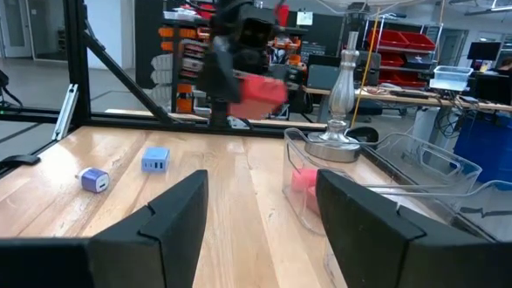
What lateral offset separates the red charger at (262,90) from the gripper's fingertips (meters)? right by 0.022 meters
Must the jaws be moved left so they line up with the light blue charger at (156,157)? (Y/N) Y
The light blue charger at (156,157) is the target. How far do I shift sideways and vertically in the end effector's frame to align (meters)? left by 0.154 meters, down by 0.170 meters
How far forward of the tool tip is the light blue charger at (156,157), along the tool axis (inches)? around 14.7 inches
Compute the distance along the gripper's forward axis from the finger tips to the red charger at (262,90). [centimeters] around 22.6 centimeters
